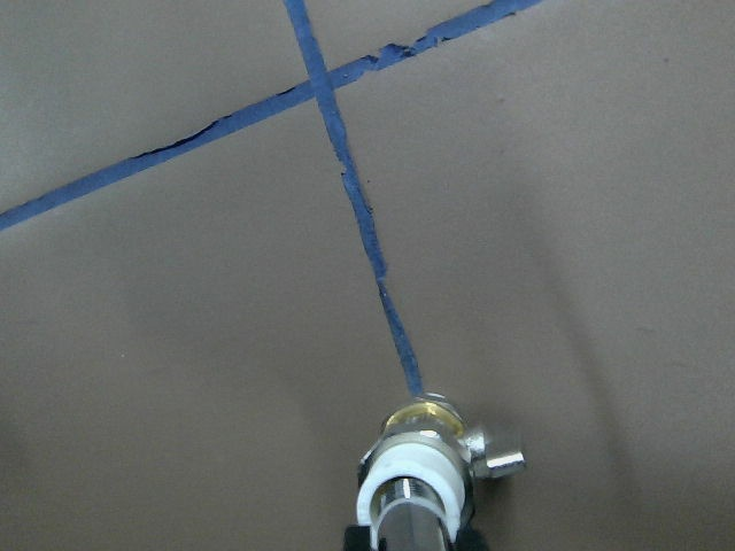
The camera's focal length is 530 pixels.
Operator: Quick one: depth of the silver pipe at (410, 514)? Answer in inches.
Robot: 6.1 inches
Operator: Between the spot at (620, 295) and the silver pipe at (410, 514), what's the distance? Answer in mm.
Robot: 150 millimetres
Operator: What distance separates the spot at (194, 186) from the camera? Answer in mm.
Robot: 290 millimetres
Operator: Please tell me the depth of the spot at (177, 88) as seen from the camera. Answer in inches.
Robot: 11.5 inches
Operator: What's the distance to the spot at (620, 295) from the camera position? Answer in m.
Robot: 0.244 metres
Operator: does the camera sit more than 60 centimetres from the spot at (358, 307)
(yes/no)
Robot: no
